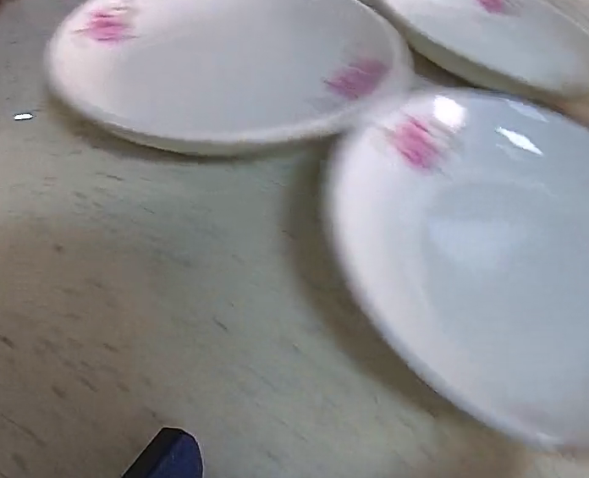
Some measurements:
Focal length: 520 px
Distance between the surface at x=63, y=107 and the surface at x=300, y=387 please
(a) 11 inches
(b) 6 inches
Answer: b
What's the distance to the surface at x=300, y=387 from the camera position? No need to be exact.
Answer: 5 inches
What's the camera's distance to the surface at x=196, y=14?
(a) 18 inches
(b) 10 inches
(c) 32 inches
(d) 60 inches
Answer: b
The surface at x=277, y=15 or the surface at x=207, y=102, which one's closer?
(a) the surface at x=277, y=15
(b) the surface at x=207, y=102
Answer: b
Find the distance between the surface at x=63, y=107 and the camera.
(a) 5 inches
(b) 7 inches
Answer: b
